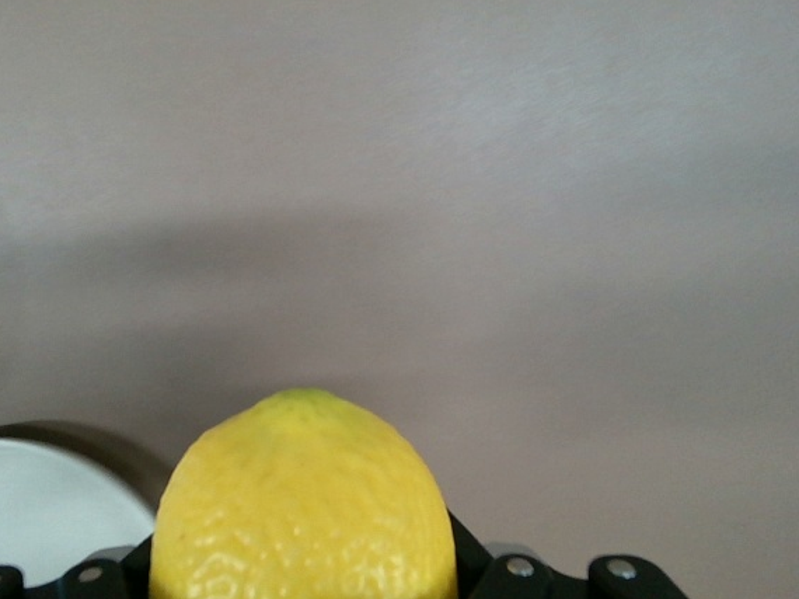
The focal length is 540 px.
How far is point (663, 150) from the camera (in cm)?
26.8
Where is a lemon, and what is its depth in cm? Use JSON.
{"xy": [304, 519], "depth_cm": 10.1}
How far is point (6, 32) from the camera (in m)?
0.263
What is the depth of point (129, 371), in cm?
30.2
